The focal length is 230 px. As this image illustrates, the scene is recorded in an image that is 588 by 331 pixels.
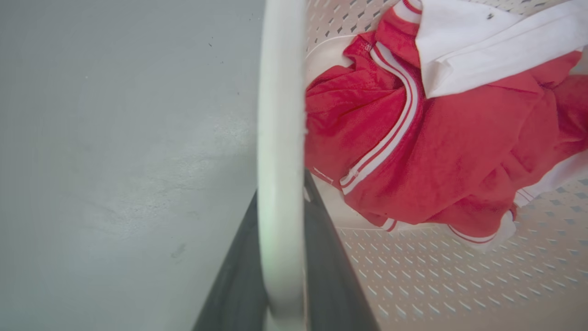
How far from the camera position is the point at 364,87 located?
20.1 cm

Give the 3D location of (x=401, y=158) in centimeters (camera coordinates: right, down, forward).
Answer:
(9.0, 0.0, 18.7)

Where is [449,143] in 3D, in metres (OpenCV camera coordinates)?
(0.120, -0.012, 0.170)

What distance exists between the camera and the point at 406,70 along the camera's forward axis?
18.6 centimetres

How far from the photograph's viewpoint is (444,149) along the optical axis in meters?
0.17

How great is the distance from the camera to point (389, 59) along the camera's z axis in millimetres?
190

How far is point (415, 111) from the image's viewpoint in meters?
0.18

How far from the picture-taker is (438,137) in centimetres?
17.3

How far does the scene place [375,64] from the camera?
7.75 inches

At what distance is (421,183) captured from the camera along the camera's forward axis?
0.567ft

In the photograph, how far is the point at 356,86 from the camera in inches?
7.98
